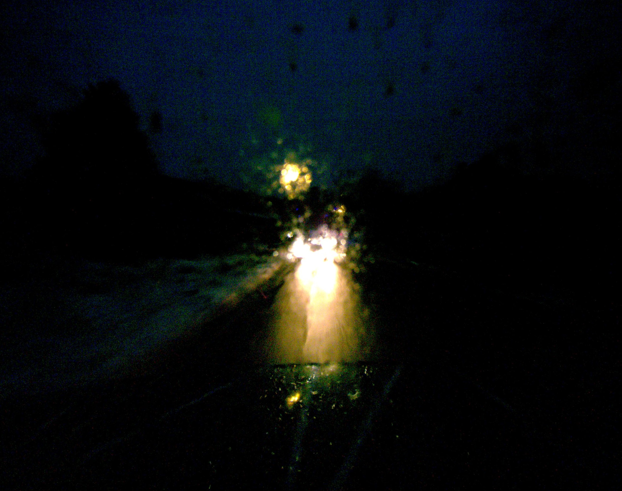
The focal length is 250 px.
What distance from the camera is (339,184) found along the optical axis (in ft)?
112

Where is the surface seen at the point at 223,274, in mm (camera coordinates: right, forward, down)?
(-3814, 11225, 1247)

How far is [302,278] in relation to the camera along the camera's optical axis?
9.64 m

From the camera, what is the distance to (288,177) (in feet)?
67.8

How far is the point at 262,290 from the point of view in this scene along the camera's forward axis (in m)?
7.74

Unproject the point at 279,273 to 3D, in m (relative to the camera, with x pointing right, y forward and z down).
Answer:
(-1.35, 11.02, 1.18)

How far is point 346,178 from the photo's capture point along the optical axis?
3269 cm

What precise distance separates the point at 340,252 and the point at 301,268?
462 inches

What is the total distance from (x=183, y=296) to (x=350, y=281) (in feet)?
18.0

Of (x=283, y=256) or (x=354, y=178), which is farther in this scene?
(x=354, y=178)

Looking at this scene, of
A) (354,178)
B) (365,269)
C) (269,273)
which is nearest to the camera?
(269,273)

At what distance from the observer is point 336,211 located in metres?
32.9

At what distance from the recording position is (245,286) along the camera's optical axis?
26.7 feet

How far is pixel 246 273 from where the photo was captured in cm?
1084

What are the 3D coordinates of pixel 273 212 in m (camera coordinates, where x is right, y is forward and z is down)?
(-7.02, 47.75, -6.15)

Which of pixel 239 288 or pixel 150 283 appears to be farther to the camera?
pixel 150 283

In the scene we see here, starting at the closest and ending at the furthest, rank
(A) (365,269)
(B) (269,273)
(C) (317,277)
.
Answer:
(C) (317,277) < (B) (269,273) < (A) (365,269)

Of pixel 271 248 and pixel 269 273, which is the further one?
pixel 271 248

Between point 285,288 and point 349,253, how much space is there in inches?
621

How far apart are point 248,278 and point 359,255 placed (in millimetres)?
13480

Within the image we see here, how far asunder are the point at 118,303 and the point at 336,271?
25.9 ft

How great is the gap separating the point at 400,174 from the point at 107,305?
30324 millimetres

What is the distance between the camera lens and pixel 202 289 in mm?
8159
